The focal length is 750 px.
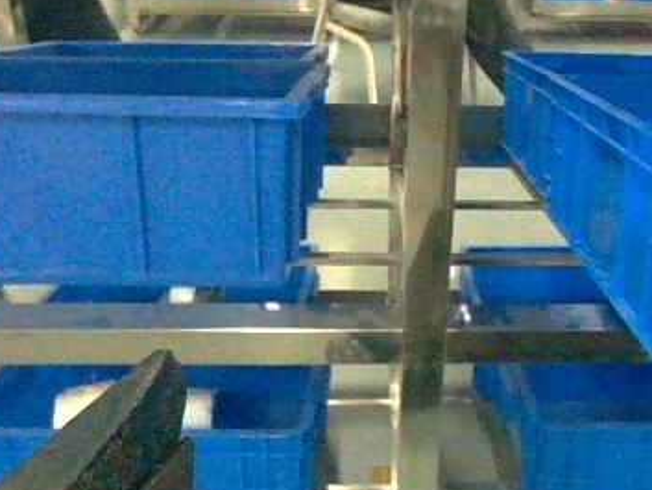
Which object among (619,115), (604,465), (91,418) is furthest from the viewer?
(604,465)

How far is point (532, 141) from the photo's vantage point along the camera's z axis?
39.41 inches

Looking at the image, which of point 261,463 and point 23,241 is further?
point 261,463

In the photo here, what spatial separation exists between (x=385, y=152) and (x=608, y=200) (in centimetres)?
71.0

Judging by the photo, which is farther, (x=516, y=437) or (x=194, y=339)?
(x=516, y=437)

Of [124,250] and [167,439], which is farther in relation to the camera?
[124,250]

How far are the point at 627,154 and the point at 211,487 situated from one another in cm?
62.0

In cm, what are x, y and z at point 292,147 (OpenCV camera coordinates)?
(-2.8, -8.7, 67.0)

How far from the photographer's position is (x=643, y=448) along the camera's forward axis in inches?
33.94

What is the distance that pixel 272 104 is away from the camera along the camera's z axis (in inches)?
24.42

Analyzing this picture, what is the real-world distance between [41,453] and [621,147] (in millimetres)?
593

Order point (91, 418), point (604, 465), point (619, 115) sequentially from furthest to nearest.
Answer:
point (604, 465) > point (619, 115) > point (91, 418)

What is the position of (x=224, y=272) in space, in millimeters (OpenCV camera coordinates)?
(-88, 24, 692)

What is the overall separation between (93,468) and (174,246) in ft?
2.007

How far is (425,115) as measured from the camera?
0.539m

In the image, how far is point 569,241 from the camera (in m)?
0.736

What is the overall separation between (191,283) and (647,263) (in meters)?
0.395

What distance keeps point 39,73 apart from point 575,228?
695 mm

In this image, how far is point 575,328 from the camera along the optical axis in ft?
2.061

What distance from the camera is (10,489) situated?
0.263ft

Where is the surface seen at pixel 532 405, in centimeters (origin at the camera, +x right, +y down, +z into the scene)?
(25.8, 20.1, 91.4)

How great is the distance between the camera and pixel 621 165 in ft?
1.998

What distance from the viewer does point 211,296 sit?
71.9cm
